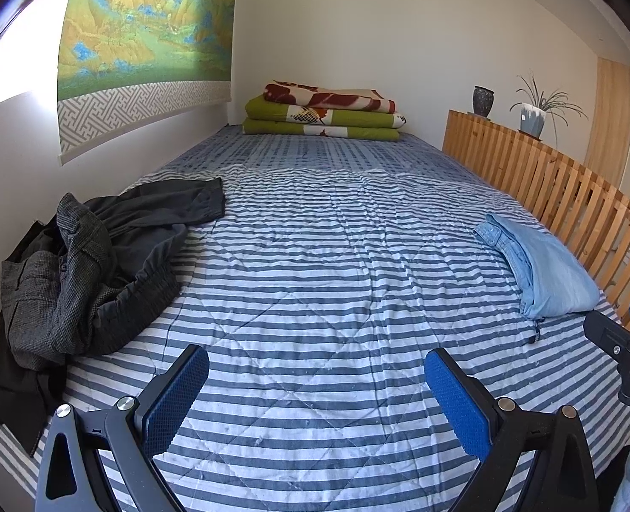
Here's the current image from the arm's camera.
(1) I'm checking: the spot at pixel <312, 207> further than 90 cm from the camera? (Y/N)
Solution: N
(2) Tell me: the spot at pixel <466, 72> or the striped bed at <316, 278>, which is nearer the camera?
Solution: striped bed at <316, 278>
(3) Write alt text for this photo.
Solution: Robot grippers reach over a striped bed with dark clothes on the left, folded blue fabric on the right and a stack of folded bedding at the far end.
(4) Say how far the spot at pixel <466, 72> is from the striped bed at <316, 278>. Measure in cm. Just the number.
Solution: 209.5
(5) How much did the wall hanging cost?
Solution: I can't tell what the wall hanging cost from the photo.
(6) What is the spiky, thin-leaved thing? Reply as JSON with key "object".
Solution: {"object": "potted plant"}
